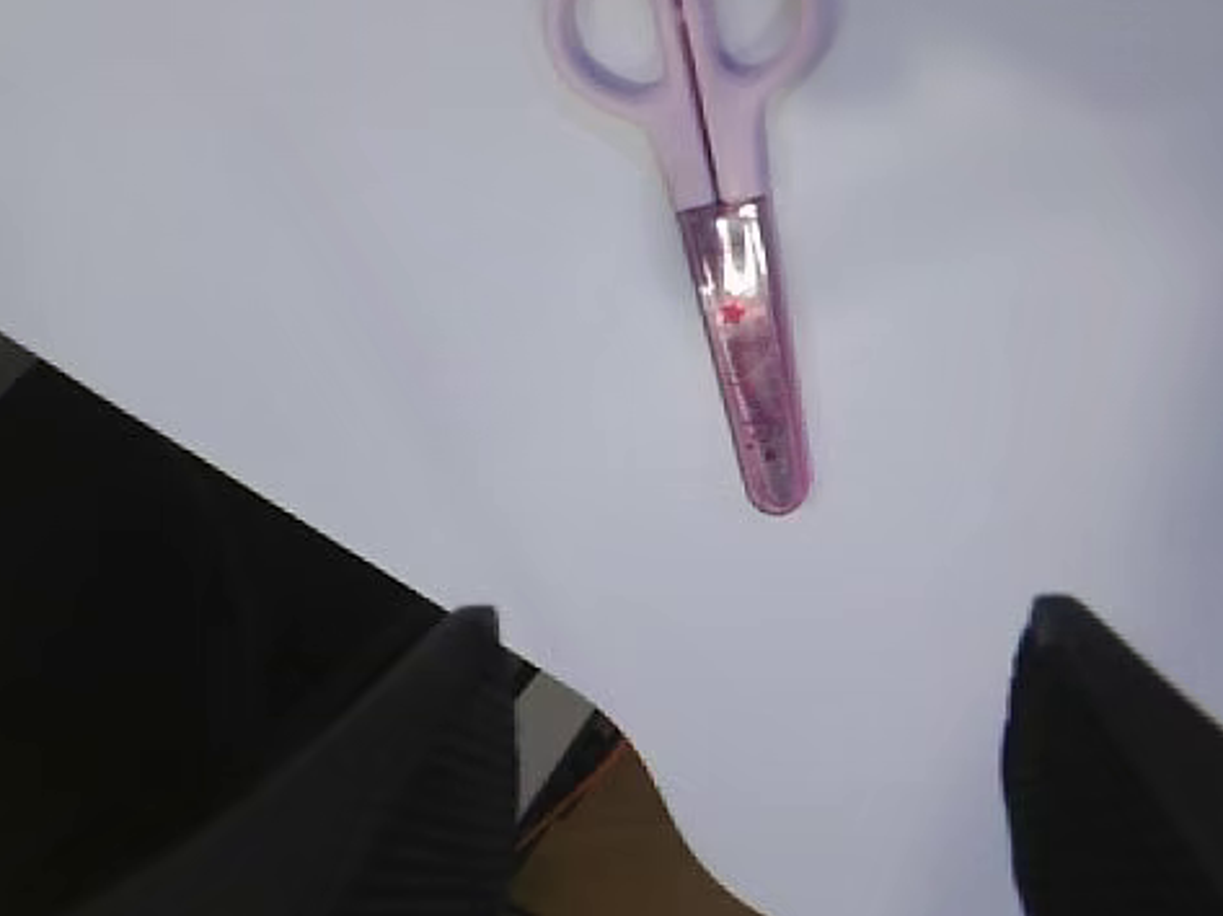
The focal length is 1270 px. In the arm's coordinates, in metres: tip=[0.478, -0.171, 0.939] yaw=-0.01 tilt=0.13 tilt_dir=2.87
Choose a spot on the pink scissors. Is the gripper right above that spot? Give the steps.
Pink scissors: at (709, 187)
Spot straight below the gripper: (829, 220)
Error right in the picture ≈ -0.024 m
Error up in the picture ≈ 0.007 m
Picture right, in the arm's axes = (cos(yaw), sin(yaw)) = (cos(-0.01), sin(-0.01)) = (1.000, -0.010)
Picture up, in the arm's axes = (-sin(yaw), cos(yaw)) = (0.010, 1.000)
Move = error right * picture right + error up * picture up = -0.024 * (1.000, -0.010) + 0.007 * (0.010, 1.000) = (-0.024, 0.007) m
New position = tip + move = (0.478, -0.171) + (-0.024, 0.007) = (0.454, -0.164) m
Distance to move = sqrt((-0.024)^2 + 0.007^2) = 0.025 m
Lined up (within 0.02 m)? 0.025 >= 0.02, so no
